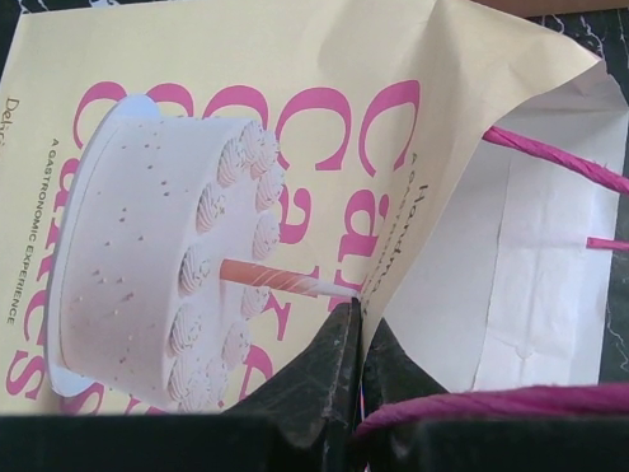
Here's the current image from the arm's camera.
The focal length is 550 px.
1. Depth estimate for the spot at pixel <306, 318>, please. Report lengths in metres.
Roughly 0.150 metres.
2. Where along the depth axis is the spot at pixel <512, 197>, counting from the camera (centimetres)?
Approximately 25.1 centimetres.
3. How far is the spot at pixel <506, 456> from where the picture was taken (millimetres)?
It's about 31 millimetres away.
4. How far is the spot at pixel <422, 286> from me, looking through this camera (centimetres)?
About 24.2 centimetres.
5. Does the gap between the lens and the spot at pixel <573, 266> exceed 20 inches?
nope
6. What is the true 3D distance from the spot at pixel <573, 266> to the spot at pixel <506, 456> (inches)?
Around 9.3 inches.
